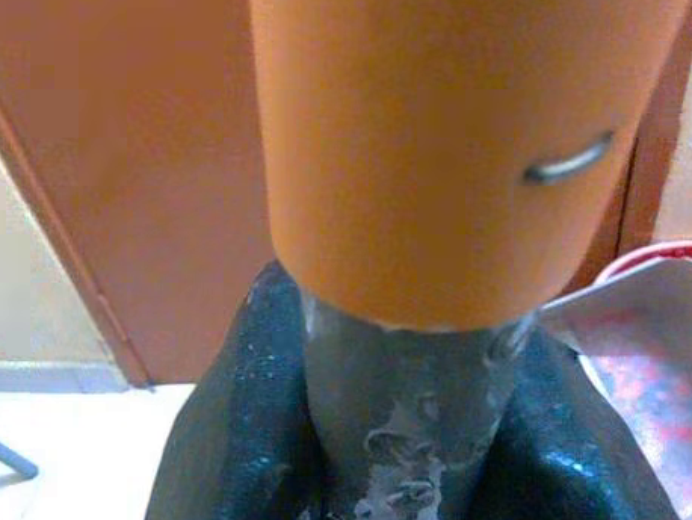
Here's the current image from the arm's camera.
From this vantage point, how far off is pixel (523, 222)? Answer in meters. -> approx. 0.052m
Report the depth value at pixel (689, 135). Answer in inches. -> approx. 27.7in
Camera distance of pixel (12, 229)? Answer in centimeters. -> approx. 90.0cm
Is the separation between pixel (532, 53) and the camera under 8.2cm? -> yes
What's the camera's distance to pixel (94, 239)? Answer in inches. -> approx. 35.1in
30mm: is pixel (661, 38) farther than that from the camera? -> yes
